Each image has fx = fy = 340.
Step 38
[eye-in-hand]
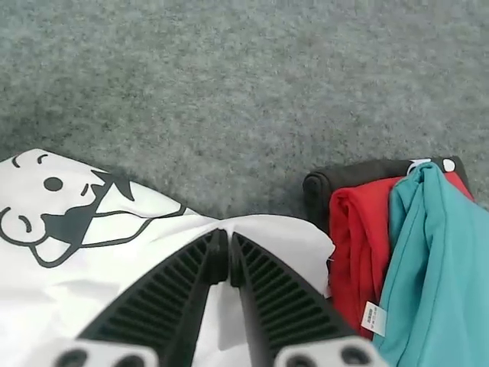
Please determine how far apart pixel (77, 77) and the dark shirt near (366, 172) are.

About 24 centimeters, straight-line.

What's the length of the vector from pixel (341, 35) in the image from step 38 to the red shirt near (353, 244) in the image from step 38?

~22 centimeters

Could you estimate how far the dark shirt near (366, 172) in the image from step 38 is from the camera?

Estimated at 26 centimeters.

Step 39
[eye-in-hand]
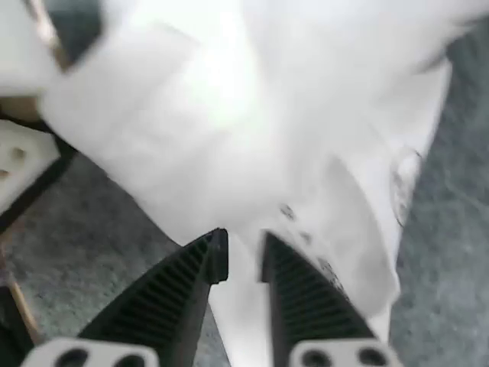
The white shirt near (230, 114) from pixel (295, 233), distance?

Roughly 6 centimeters.

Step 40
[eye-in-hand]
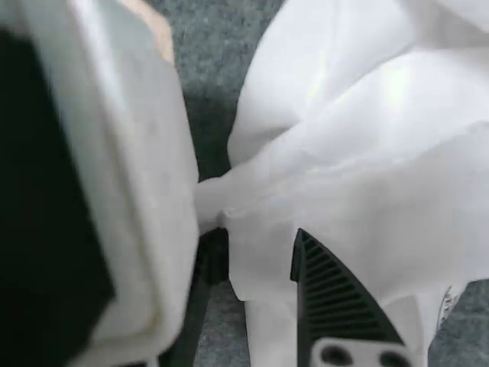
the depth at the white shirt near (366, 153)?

About 14 centimeters from the camera.

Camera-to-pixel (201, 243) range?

Looks like 12 centimeters.

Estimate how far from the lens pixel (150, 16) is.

About 12 centimeters from the camera.

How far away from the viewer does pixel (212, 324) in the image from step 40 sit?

Maybe 17 centimeters.

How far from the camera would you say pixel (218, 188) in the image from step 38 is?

It's roughly 27 centimeters from the lens.

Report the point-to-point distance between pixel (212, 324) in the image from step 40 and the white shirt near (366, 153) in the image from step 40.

Around 11 centimeters.

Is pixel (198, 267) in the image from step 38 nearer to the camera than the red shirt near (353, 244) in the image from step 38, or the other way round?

I'd say pixel (198, 267) in the image from step 38.

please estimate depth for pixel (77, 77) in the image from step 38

Looks like 27 centimeters.

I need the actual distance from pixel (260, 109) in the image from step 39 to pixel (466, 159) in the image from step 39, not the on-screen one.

I'd say 9 centimeters.

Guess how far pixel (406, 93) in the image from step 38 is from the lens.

Around 33 centimeters.

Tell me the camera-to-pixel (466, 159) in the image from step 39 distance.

Roughly 15 centimeters from the viewpoint.

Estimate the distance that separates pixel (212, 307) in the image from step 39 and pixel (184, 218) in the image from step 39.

It's about 5 centimeters.

